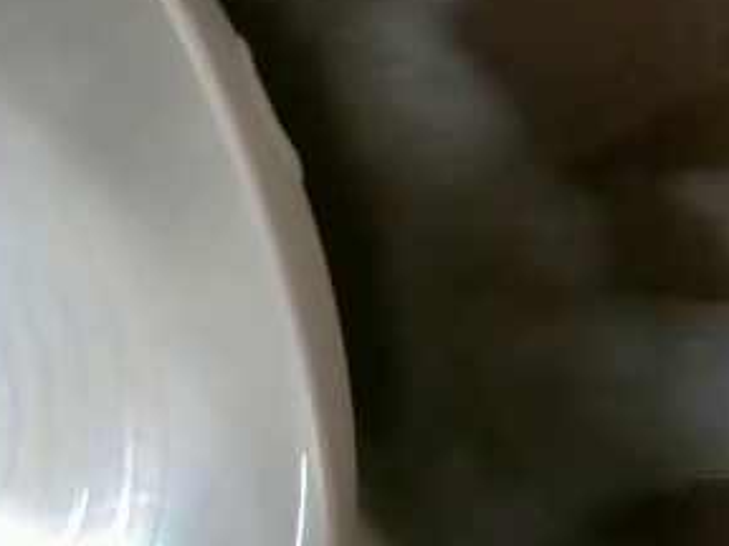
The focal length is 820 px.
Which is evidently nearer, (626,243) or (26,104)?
(626,243)

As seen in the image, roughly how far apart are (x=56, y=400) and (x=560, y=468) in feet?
0.223

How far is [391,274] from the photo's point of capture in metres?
0.095

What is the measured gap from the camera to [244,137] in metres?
0.094

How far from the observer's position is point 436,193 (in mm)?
91

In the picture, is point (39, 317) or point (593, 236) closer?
point (593, 236)

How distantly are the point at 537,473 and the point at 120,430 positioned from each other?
0.179 ft

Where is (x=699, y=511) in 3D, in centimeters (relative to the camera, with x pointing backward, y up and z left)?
(-8.5, -2.5, -3.4)

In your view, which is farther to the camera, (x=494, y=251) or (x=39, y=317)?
(x=39, y=317)

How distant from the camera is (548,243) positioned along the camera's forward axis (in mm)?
87

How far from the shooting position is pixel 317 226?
0.098m

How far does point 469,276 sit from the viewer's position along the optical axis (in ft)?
0.299

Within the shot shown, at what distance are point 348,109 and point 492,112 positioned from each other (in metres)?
0.017

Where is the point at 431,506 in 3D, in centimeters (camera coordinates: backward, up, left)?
(-9.7, -2.8, -0.8)

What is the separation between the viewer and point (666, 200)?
8.2cm

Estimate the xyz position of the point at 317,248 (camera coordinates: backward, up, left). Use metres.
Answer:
(-0.096, 0.003, 0.005)

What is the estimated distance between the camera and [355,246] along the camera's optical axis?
3.79 inches

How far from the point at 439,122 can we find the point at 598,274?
0.076 ft

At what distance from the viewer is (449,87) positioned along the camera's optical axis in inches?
3.50

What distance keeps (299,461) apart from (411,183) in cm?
3.5

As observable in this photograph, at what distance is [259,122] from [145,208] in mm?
18
